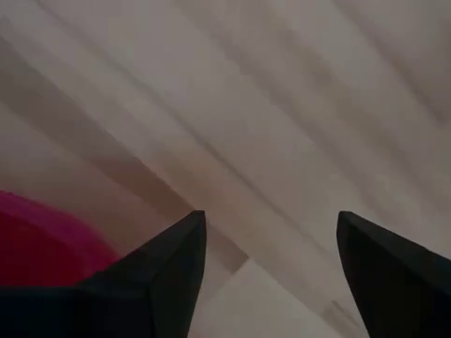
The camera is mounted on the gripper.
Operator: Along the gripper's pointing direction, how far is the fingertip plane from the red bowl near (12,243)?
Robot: 0.019 meters
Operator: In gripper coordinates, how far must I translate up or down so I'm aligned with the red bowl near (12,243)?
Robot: 0.023 meters down
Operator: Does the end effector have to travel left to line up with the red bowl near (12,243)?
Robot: Yes
